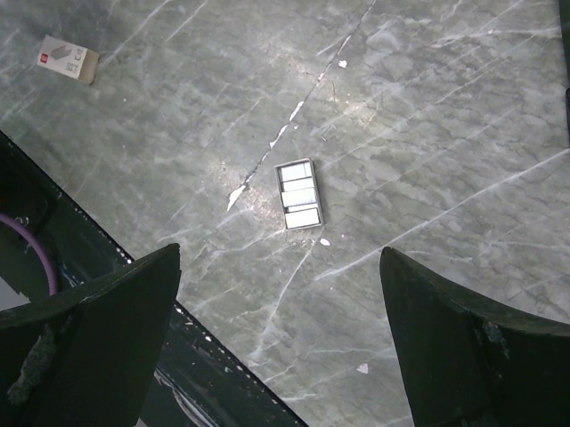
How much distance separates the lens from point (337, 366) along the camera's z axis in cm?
28.7

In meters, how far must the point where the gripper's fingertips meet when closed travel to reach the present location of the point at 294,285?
0.152

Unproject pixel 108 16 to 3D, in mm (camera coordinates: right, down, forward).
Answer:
(-177, -189, 336)

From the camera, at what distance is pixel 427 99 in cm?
26.0

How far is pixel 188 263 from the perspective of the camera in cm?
32.3

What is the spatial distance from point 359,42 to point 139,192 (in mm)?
237

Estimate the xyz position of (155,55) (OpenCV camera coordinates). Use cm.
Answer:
(-12.6, -14.5, 32.3)

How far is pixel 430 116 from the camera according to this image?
25.9cm

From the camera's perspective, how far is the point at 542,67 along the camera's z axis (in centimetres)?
23.8

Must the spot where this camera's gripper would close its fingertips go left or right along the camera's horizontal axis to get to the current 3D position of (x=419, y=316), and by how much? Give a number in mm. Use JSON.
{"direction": "right", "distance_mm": 43}

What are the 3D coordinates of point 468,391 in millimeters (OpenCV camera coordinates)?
(38, 38, 74)

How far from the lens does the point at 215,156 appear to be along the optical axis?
1.017ft

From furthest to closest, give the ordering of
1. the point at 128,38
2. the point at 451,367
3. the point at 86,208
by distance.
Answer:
the point at 86,208 > the point at 128,38 > the point at 451,367

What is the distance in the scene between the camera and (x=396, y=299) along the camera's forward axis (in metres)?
0.126

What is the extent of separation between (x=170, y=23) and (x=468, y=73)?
257 millimetres

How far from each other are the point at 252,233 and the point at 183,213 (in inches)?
2.77

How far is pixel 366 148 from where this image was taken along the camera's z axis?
10.77 inches

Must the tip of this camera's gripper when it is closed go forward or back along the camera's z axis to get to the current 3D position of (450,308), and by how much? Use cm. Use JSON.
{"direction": "back", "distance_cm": 6.6}

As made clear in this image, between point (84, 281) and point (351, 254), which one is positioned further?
point (84, 281)

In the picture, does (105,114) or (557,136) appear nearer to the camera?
(557,136)

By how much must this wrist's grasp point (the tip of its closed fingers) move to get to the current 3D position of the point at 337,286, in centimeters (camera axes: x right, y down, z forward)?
(4.2, 4.2, 13.5)

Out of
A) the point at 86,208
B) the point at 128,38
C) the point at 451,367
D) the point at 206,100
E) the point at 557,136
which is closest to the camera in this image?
the point at 451,367

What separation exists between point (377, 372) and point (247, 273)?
0.133 meters

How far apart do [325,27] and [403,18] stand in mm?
59

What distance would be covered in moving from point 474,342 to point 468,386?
0.010m

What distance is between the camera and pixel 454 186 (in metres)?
0.257
